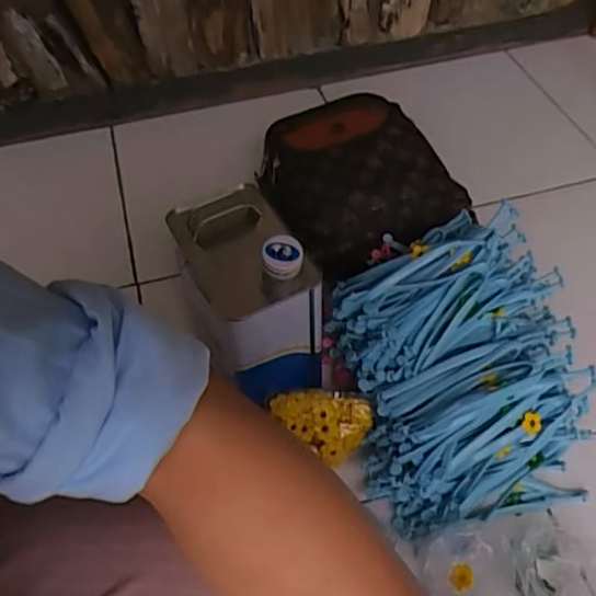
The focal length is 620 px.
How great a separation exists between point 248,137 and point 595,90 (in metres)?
0.730

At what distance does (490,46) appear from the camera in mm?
1161

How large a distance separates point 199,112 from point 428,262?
1.945 ft

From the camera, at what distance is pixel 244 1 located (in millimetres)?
1005

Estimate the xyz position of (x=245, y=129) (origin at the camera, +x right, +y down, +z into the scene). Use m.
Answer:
(-0.094, -0.302, 1.107)

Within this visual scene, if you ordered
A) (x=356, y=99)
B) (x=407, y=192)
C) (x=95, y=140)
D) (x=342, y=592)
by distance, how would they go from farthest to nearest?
(x=95, y=140) → (x=356, y=99) → (x=407, y=192) → (x=342, y=592)

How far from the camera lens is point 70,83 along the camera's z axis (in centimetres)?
100.8

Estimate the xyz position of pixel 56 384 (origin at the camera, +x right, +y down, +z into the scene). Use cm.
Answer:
(-8.4, 3.0, 21.5)

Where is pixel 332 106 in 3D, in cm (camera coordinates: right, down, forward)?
(5.2, -28.6, 92.0)

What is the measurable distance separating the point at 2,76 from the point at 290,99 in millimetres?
467

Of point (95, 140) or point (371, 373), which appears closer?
point (371, 373)

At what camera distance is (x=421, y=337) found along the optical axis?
0.672 metres

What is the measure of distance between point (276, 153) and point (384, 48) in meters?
0.433

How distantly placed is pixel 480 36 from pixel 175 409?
1134mm

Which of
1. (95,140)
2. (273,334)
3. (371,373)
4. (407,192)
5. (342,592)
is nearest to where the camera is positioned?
(342,592)

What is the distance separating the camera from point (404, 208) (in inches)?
31.12

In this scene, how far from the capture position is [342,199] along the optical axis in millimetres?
778

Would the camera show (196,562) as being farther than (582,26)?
No

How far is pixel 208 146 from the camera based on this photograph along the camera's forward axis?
1120 mm

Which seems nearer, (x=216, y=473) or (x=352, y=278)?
(x=216, y=473)

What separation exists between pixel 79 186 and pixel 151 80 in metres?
0.216

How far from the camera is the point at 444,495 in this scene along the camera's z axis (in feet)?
2.128

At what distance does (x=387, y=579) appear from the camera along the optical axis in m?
0.236
